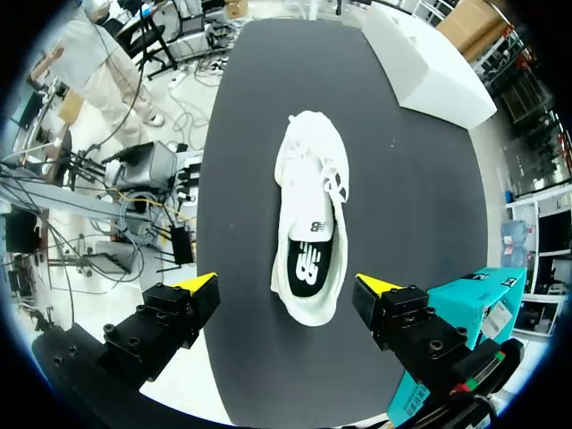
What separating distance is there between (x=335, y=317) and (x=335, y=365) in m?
0.11

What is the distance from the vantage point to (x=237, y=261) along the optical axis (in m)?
0.28

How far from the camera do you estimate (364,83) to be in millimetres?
334

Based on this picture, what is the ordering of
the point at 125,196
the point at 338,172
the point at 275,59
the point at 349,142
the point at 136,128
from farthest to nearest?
the point at 136,128, the point at 125,196, the point at 275,59, the point at 349,142, the point at 338,172

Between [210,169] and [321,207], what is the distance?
201 mm

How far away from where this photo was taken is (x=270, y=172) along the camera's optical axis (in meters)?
0.30

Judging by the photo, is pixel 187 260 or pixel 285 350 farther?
pixel 187 260

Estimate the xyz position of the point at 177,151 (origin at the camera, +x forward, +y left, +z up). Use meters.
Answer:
(1.055, 0.718, 0.386)

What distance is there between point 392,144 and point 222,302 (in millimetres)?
420

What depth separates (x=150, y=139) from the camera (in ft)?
3.66

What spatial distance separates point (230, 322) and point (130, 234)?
817 millimetres

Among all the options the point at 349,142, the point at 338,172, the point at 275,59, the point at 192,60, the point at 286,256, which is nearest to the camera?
the point at 286,256

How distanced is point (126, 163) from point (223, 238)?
0.94 meters

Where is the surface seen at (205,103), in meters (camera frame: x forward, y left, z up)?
(1.159, 0.609, 0.800)

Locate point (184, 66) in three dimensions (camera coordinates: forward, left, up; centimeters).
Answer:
(120.8, 96.6, 136.1)

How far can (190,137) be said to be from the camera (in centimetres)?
111.4

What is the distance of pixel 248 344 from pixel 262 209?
232mm

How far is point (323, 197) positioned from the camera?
21.2 centimetres

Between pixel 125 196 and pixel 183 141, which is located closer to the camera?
pixel 125 196

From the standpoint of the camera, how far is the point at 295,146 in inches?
8.65

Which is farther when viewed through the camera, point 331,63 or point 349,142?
point 331,63

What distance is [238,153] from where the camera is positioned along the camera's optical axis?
30.2 cm

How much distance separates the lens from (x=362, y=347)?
257 millimetres
